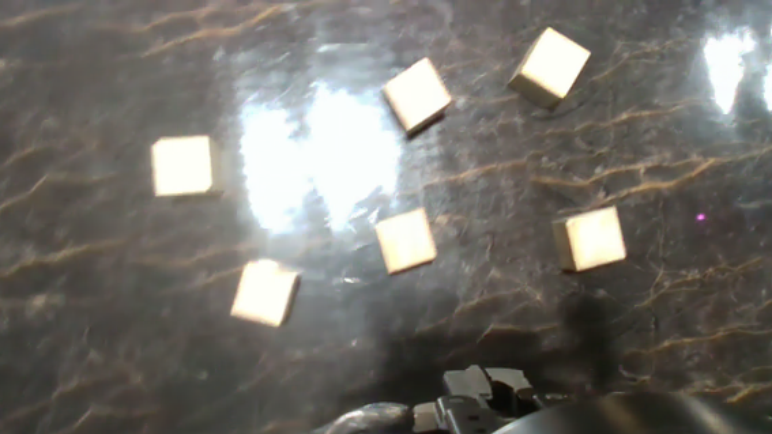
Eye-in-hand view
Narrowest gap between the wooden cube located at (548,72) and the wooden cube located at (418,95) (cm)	4.0
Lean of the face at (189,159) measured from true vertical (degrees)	89
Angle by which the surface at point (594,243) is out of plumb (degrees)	90
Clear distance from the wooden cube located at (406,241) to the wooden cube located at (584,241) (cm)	7.6
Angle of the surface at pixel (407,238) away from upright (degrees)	86
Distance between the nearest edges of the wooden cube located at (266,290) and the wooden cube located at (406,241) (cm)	5.1
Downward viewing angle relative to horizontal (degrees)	86
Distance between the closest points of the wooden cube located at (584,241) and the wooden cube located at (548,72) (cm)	6.8
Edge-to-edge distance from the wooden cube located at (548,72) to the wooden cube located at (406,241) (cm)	9.5
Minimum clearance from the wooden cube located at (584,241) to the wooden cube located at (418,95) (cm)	9.5
